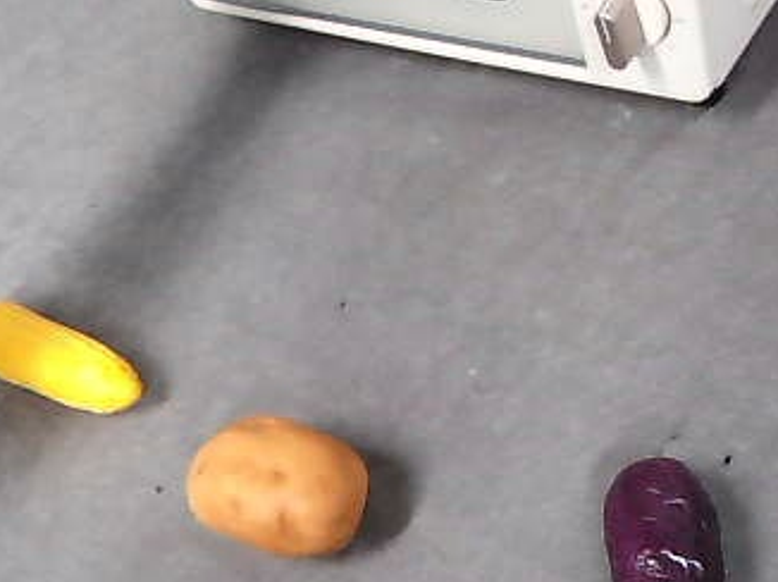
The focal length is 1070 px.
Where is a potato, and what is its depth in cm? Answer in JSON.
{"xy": [275, 487], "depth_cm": 47.5}
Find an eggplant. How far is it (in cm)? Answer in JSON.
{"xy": [664, 564], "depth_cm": 40.1}
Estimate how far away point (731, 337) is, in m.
0.477
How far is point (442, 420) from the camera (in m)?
0.517
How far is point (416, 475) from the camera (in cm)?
50.9
